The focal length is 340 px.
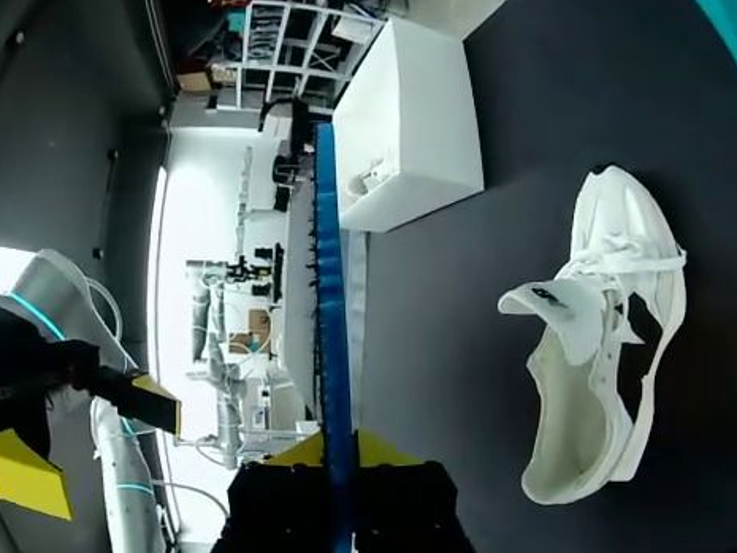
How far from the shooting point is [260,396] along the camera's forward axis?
166.21 inches

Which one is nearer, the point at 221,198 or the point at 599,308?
the point at 599,308

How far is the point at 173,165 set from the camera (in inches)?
164.83

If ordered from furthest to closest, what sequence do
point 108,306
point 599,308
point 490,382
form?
1. point 108,306
2. point 490,382
3. point 599,308

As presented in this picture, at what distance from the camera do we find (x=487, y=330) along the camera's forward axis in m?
0.44

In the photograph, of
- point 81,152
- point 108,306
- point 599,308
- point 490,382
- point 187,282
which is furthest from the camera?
point 108,306

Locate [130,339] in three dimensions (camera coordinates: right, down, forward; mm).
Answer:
(-3451, 850, 3883)

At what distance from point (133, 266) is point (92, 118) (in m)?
2.25

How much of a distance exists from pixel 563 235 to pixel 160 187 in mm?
5126

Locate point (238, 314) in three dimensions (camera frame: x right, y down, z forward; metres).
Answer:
(-1.756, 0.496, 4.244)

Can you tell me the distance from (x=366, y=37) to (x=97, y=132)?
3541mm

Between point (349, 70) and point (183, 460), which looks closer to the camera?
point (349, 70)

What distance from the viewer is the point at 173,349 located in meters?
4.19

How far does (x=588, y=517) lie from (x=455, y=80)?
2.024 feet

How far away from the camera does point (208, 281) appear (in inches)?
59.95

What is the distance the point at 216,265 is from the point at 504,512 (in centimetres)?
157.1

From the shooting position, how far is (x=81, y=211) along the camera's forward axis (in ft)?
9.81

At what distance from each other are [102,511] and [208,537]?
6.466 ft

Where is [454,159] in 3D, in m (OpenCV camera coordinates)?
(0.121, -0.166, 0.439)

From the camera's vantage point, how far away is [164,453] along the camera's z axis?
388.5cm

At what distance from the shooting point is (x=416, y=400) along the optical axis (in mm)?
609

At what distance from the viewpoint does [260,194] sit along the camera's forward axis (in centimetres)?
440.4

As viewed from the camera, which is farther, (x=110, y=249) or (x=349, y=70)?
(x=110, y=249)
